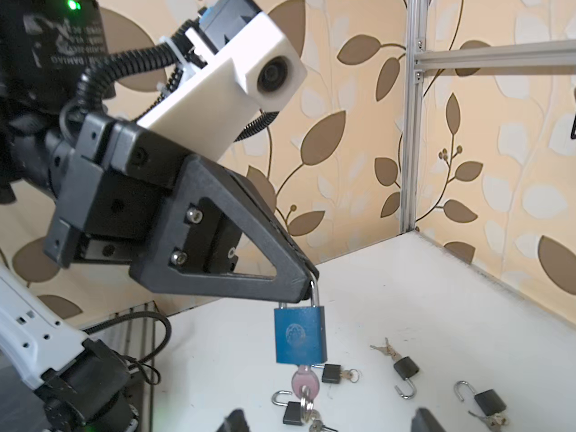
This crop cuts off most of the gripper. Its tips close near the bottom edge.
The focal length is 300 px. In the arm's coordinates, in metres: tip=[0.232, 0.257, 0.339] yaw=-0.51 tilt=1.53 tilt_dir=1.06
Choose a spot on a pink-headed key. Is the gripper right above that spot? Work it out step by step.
Pink-headed key: pixel (302, 383)
Where the gripper would land: below the image
Gap right in the image ~ -0.013 m
Gap up in the image ~ 0.039 m
Image right, in the arm's axes = (cos(yaw), sin(yaw)) = (cos(-0.51), sin(-0.51)) = (0.873, -0.488)
Image up, in the arm's axes = (-sin(yaw), cos(yaw)) = (0.488, 0.873)
Move = gap right * image right + gap up * image up = -0.013 * (0.873, -0.488) + 0.039 * (0.488, 0.873) = (0.008, 0.040) m
Target = tip + move = (0.232, 0.257) + (0.008, 0.040) = (0.240, 0.297) m
Distance to move = sqrt(0.008**2 + 0.040**2) = 0.041 m
Lined up (within 0.02 m)? 0.041 >= 0.02, so no
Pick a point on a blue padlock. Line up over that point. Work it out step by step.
Blue padlock: pixel (299, 334)
Where the gripper would land: below the image
Gap right in the image ~ -0.013 m
Gap up in the image ~ 0.049 m
Image right, in the arm's axes = (cos(yaw), sin(yaw)) = (cos(-0.51), sin(-0.51)) = (0.873, -0.488)
Image up, in the arm's axes = (-sin(yaw), cos(yaw)) = (0.488, 0.873)
Move = gap right * image right + gap up * image up = -0.013 * (0.873, -0.488) + 0.049 * (0.488, 0.873) = (0.013, 0.049) m
Target = tip + move = (0.232, 0.257) + (0.013, 0.049) = (0.245, 0.306) m
Distance to move = sqrt(0.013**2 + 0.049**2) = 0.051 m
Lined up to begin with (within 0.02 m)? 0.051 >= 0.02, so no
